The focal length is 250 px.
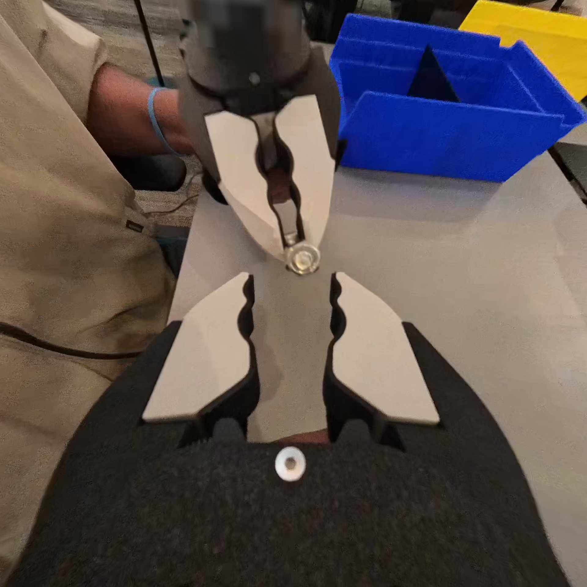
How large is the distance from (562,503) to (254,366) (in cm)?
31.1

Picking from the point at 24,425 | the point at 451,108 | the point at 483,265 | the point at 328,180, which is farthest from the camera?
the point at 483,265

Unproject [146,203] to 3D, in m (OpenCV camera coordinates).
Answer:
(-0.724, -0.443, 1.216)

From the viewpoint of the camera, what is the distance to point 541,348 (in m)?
0.269

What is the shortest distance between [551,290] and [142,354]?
0.433 metres

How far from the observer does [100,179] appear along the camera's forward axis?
0.248 meters

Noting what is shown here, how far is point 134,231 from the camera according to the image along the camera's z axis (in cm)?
30.6

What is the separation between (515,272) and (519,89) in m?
0.299

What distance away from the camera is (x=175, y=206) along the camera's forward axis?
123.0 centimetres

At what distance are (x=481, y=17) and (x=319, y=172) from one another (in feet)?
2.169

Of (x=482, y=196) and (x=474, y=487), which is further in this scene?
(x=482, y=196)

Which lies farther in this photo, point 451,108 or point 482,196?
point 482,196

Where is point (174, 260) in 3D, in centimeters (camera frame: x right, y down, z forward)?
(-20.0, -5.5, 41.4)

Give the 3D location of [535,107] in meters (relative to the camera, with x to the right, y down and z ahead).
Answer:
(0.345, -0.265, 0.352)

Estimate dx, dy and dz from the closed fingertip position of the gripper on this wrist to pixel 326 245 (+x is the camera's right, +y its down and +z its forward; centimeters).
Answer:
(4.0, -4.8, 15.7)

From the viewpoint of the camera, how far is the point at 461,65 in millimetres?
406

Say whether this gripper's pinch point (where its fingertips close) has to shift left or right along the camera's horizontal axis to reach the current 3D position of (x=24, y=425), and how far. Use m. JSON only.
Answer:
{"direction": "left", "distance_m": 0.187}

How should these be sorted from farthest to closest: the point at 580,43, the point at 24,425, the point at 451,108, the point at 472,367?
the point at 580,43 > the point at 451,108 > the point at 472,367 > the point at 24,425

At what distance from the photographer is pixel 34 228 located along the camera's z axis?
0.192m

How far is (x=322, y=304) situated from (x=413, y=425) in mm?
205

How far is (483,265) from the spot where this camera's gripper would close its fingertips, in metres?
0.295

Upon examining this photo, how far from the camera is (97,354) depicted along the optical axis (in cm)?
25.4

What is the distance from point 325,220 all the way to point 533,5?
953 mm

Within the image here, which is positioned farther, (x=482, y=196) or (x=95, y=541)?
(x=482, y=196)

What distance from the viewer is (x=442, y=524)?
4.2 centimetres

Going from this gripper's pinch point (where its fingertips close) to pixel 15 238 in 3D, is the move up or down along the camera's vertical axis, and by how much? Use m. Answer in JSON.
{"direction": "up", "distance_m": 0.031}

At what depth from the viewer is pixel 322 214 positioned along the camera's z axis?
0.451ft
